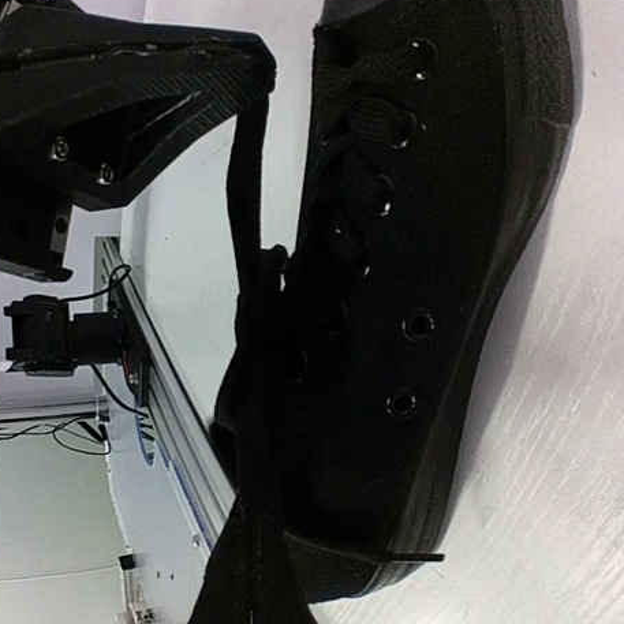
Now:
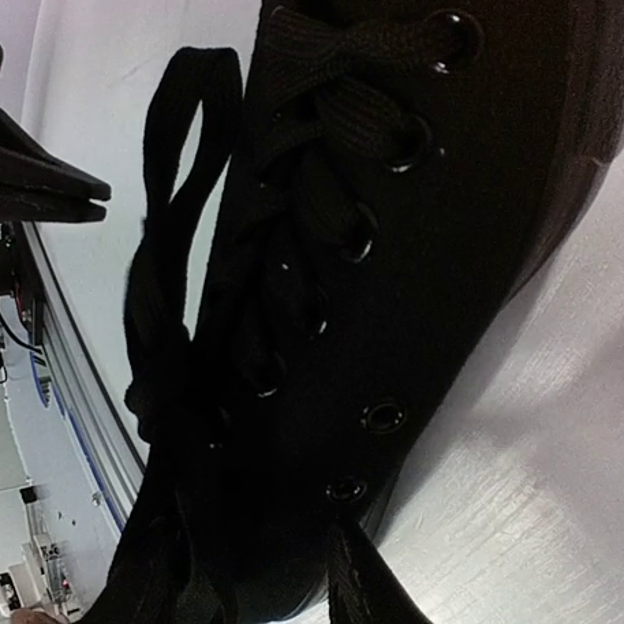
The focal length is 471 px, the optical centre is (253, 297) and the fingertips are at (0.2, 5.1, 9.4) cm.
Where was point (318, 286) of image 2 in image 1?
[362, 238]
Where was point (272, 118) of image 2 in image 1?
[323, 142]
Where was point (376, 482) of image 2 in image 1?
[428, 400]
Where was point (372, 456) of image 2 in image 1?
[419, 369]
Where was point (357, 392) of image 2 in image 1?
[396, 307]
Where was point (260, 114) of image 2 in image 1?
[315, 141]
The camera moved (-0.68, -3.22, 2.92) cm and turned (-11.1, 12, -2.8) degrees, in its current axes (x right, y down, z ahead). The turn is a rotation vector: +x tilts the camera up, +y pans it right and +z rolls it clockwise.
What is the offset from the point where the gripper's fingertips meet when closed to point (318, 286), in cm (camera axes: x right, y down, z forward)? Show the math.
In image 1: (362, 238)
Lens distortion: small
Without the rotation = (362, 238) rotated by (11.1, -12, 2.8) degrees = (269, 148)
Disparity in y = 148 - 286 = -138 px
Pixels from centre = 148 - 297 = -149 px
Depth = (focal length * move down - pixels from centre * move ahead) / disparity = (471 * (-3.22) - (-149) * 2.92) / (-138) = (-1516.62 - (-435.08)) / (-138) = -1081.54 / (-138) = 7.8 cm
Right of the camera = (x - centre x) * depth / focal length = (318 - 253) * 7.8 / 471 = 1.1 cm
Down from the camera = (y - centre y) * depth / focal length = (286 - 297) * 7.8 / 471 = -0.2 cm
From the fingertips = (right, down, depth) - fingertips = (1.1, -0.2, 7.8) - (0.2, 5.1, 9.4) = (0.9, -5.3, -1.6) cm
Between the fingers? no
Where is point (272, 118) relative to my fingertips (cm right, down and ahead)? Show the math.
In image 1: (323, 142)
Lens distortion: small
Without the rotation = (323, 142) rotated by (11.1, -12, 2.8) degrees = (236, 36)
Disparity in y = 36 - 118 = -82 px
Pixels from centre = 36 - 297 = -261 px
Depth = (focal length * move down - pixels from centre * move ahead) / disparity = (471 * (-3.22) - (-261) * 2.92) / (-82) = (-1516.62 - (-762.12)) / (-82) = -754.5 / (-82) = 9.2 cm
Right of the camera ≈ 0.4 cm
Down from the camera ≈ -3.7 cm
From the fingertips = (right, down, depth) - fingertips = (0.4, -3.7, 9.2) - (0.2, 5.1, 9.4) = (0.2, -8.8, -0.2) cm
Between the fingers? no
